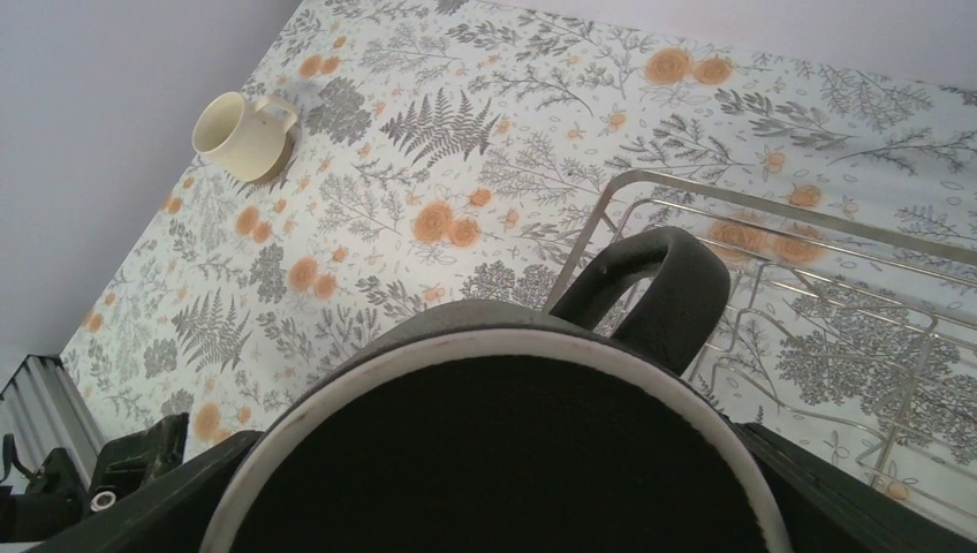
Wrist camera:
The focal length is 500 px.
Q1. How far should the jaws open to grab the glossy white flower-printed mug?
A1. 0.118 m

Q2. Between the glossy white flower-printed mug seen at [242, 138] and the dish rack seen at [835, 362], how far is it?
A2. 0.626 m

